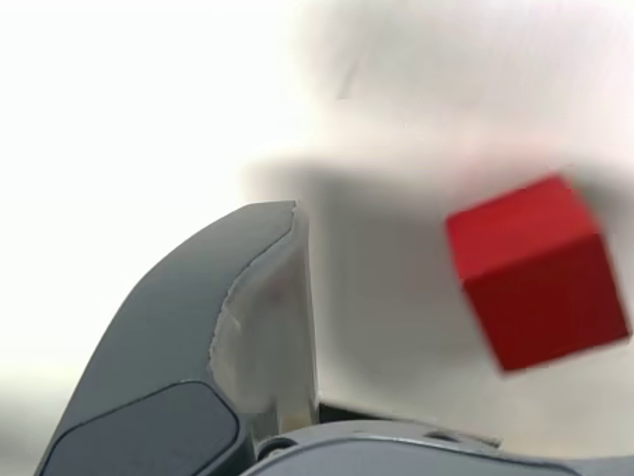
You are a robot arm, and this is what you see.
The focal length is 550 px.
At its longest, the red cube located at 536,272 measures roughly 2.1 inches.
